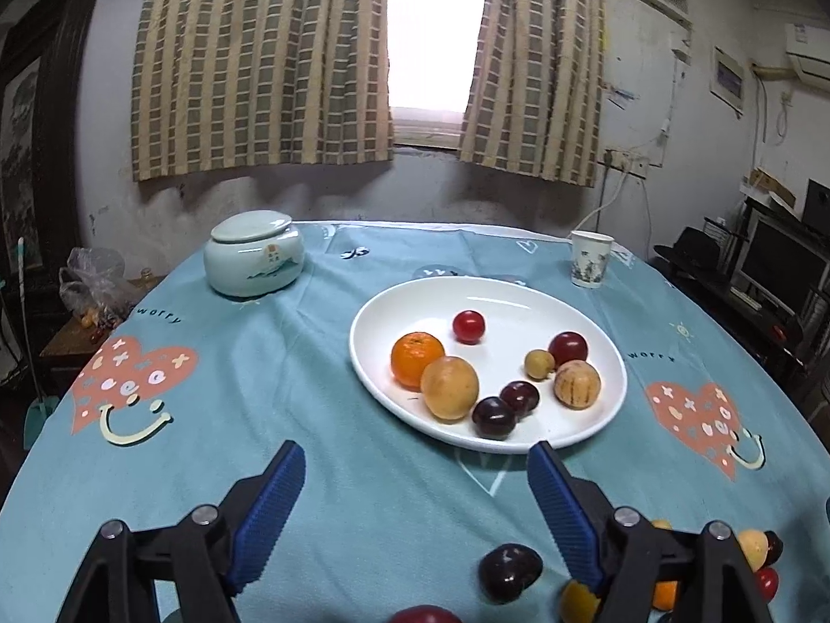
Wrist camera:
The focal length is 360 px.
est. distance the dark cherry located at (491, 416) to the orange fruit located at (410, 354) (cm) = 7.8
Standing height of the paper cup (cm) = 7.7
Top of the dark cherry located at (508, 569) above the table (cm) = 2.1
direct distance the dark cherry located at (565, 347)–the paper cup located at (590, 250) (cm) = 26.5
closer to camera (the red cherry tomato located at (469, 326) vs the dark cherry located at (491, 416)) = dark cherry
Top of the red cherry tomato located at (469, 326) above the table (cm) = 2.6
